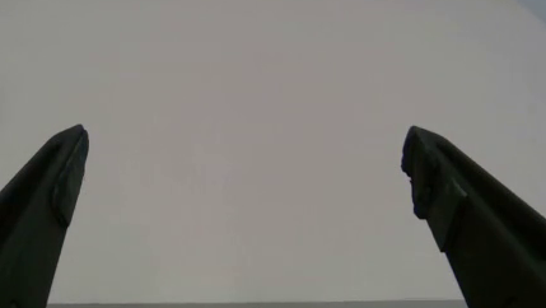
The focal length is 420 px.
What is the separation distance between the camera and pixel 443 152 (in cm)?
11.0

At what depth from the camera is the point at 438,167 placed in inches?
4.21

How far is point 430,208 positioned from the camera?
4.40 inches

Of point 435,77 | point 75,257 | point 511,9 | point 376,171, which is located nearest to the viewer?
point 75,257

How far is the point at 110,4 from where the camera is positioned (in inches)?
21.70

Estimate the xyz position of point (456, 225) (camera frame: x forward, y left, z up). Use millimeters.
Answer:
(100, -41, -16)

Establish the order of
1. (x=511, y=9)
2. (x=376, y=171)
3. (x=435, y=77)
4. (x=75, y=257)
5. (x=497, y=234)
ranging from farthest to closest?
(x=511, y=9), (x=435, y=77), (x=376, y=171), (x=75, y=257), (x=497, y=234)

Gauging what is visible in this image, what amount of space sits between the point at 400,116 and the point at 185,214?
249 millimetres

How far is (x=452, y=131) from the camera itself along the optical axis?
17.52 inches

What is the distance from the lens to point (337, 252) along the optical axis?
34.0cm

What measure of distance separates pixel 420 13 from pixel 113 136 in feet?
1.49

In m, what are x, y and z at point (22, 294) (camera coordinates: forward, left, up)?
(0.073, 0.047, -0.027)

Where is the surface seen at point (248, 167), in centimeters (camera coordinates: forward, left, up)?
(38.7, 2.4, -1.3)

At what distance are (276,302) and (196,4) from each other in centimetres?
42.5

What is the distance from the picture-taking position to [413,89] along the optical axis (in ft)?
1.59

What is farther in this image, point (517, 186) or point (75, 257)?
point (517, 186)

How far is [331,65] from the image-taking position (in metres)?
0.50

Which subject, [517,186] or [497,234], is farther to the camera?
[517,186]

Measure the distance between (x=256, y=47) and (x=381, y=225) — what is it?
268 millimetres

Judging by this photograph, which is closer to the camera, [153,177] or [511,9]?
[153,177]

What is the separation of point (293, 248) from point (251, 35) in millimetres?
301

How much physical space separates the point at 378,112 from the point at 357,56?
10.0 centimetres

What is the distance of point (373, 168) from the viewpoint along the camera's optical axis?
0.40 m
